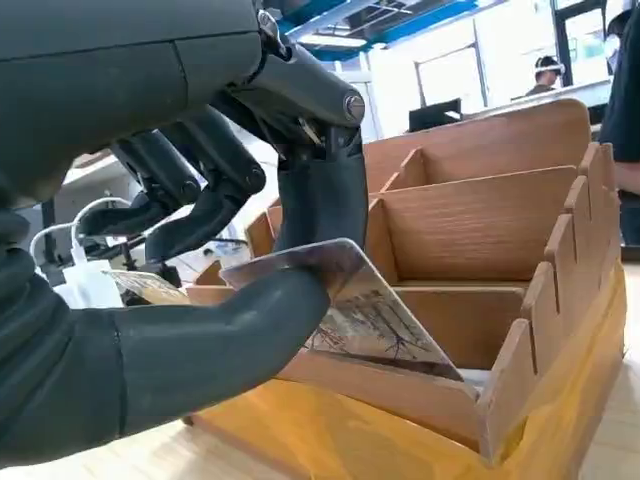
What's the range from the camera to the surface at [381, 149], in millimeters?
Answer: Around 282 mm
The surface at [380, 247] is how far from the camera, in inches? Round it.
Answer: Around 10 in
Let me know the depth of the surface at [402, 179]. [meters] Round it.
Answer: Around 0.25 m
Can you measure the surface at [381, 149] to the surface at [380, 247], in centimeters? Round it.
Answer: Around 7 cm
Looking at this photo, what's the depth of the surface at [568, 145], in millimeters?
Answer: Around 207 mm
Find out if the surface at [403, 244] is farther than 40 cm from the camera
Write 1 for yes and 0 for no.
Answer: 0
